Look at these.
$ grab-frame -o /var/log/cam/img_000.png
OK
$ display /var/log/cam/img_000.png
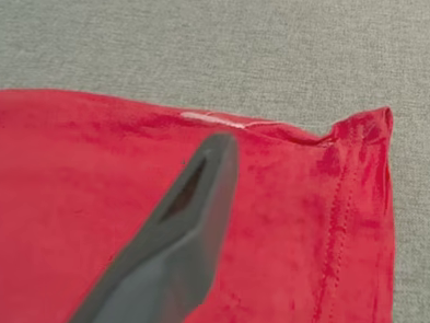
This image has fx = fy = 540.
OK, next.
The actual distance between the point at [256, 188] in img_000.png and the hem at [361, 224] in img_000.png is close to 0.042 m.
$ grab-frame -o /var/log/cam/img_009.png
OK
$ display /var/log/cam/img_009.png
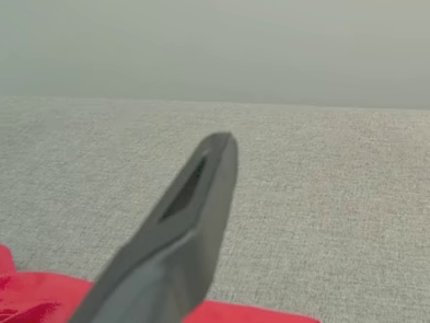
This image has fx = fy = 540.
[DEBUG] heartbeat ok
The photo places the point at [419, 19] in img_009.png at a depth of 0.617 m.
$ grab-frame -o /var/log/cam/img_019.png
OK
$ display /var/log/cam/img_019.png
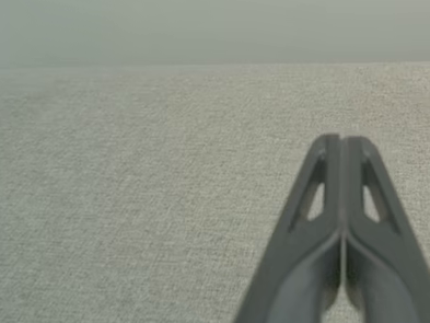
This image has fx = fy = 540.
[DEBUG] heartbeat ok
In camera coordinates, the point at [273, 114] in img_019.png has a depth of 0.404 m.
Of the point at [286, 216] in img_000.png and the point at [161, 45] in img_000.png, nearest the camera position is the point at [286, 216] in img_000.png.
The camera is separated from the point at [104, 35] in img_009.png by 0.818 m.
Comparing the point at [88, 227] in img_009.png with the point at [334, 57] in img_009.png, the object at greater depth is the point at [334, 57] in img_009.png.
